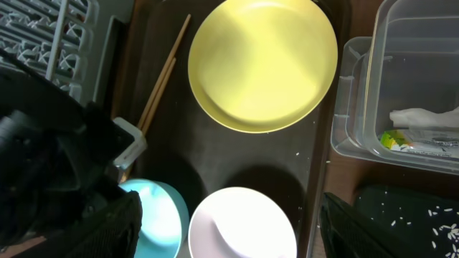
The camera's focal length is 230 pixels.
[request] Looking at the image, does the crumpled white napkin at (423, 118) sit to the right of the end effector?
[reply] yes
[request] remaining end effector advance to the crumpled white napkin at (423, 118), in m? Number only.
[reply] 0.145
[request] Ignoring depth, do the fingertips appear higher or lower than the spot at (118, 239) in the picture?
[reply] higher
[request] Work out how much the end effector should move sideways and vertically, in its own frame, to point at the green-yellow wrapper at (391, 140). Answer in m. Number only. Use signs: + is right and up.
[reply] (0.159, -0.033)
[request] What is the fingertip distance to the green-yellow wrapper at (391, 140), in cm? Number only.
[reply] 20.8
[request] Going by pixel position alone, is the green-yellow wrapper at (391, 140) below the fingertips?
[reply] no
